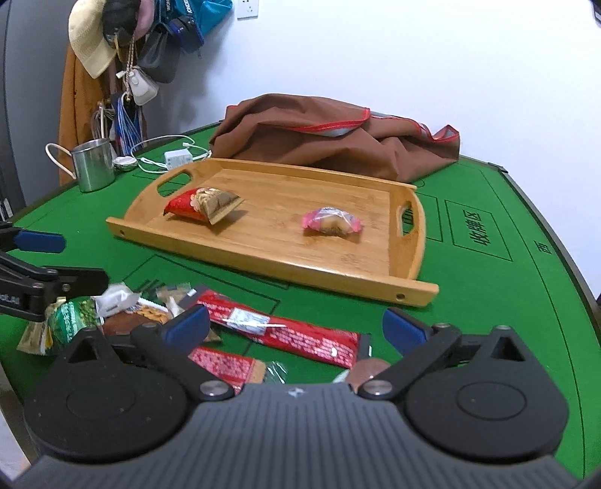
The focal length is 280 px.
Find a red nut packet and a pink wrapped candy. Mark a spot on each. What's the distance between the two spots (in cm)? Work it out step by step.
Red nut packet: pixel (203, 203), depth ~ 30.4 cm
Pink wrapped candy: pixel (331, 222), depth ~ 30.6 cm
Offset in the image plane ~ 14.5 cm
Depth offset = 30.6 - 30.4 = 0.2 cm
Straight-line distance = sqrt(offset in the image plane**2 + depth offset**2) = sqrt(14.5**2 + 0.2**2) = 14.5 cm
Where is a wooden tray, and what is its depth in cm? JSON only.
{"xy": [263, 267], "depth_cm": 25.6}
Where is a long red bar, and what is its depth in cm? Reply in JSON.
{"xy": [286, 333], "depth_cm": 19.7}
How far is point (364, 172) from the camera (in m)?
0.438
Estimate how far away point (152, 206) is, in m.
0.346
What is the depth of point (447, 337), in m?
0.077
